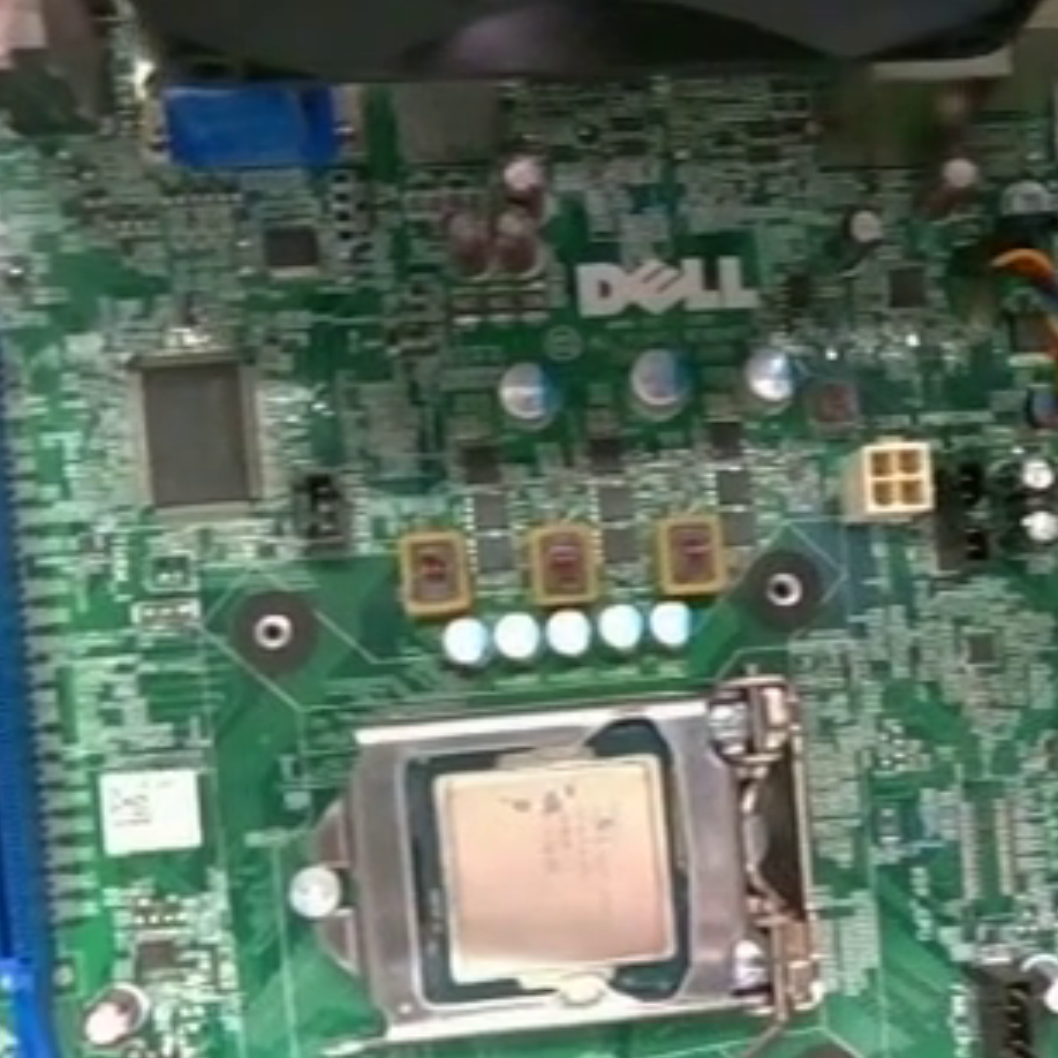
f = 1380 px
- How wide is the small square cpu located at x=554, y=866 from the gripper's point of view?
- about 3.3 cm
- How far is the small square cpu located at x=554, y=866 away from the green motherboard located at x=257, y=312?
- about 9.1 cm
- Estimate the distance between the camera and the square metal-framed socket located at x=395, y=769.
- about 19.7 cm
